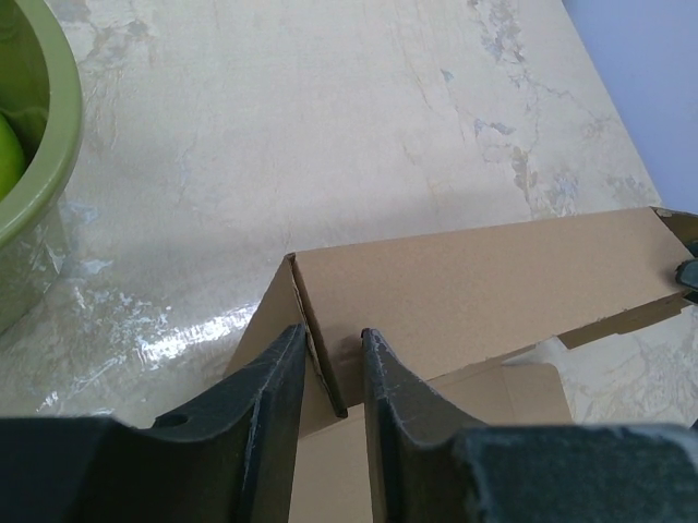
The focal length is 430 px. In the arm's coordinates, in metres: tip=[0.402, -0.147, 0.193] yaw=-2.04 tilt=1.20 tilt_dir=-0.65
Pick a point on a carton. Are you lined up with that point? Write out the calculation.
Carton: at (459, 300)
Where the gripper would land if it went straight down: (332, 335)
Error right in the picture ≈ 0.058 m
Error up in the picture ≈ 0.019 m
Picture right, in the arm's axes = (cos(yaw), sin(yaw)) = (cos(-2.04), sin(-2.04)) = (-0.452, -0.892)
Picture up, in the arm's axes = (-sin(yaw), cos(yaw)) = (0.892, -0.452)
Move = error right × picture right + error up × picture up = 0.058 × (-0.452, -0.892) + 0.019 × (0.892, -0.452) = (-0.009, -0.060) m
New position = tip + move = (0.402, -0.147) + (-0.009, -0.060) = (0.393, -0.207) m
Length of the move = √((-0.009)² + (-0.060)²) = 0.061 m
Lined up (within 0.02 m)? 0.061 ≥ 0.02, so no
